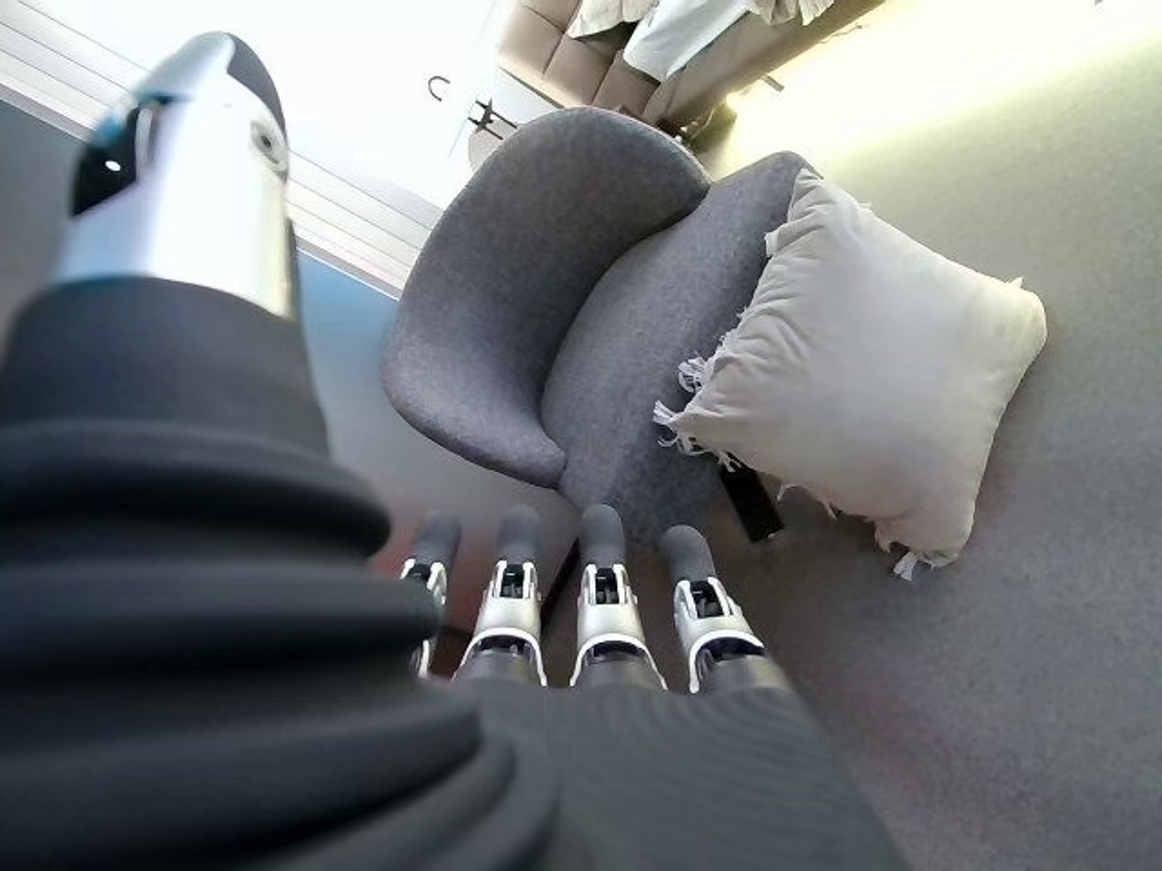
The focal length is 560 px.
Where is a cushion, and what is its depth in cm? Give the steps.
Pixel: (868, 371)
Opposite edges: (805, 487), (934, 254)
Apparent size = sqrt((934 - 805)**2 + (487 - 254)**2) = 266 px
Real size ~ 33.1 cm
Distance from the camera = focal length * real size / apparent size = 560 * 33.1 / 266 = 69.7 cm
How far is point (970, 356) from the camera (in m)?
0.699
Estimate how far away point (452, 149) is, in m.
2.127
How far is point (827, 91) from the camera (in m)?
1.516
